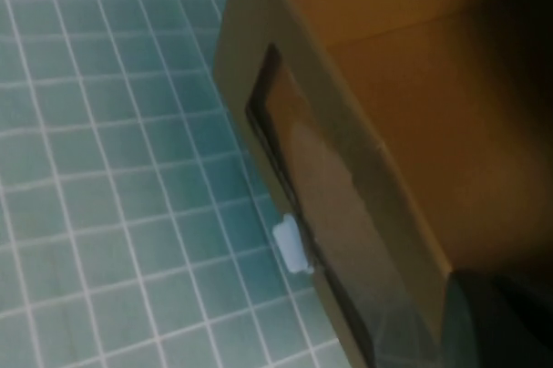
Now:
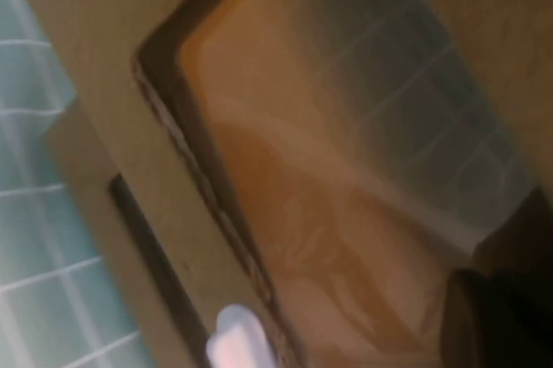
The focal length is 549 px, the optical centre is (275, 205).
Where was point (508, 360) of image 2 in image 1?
on the gripper
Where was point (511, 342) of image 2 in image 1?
on the gripper
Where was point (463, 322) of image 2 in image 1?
on the gripper
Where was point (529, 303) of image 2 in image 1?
on the gripper
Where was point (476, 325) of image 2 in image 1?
on the gripper
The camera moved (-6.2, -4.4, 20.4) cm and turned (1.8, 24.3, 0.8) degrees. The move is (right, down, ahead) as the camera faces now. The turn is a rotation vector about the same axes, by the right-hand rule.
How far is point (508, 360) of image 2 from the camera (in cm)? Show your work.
Same point in image 1: it moves with the camera, so can't triangulate
Estimated depth ≈ 7.8 cm
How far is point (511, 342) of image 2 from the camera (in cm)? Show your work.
Same point in image 1: it moves with the camera, so can't triangulate
Estimated depth ≈ 8.3 cm
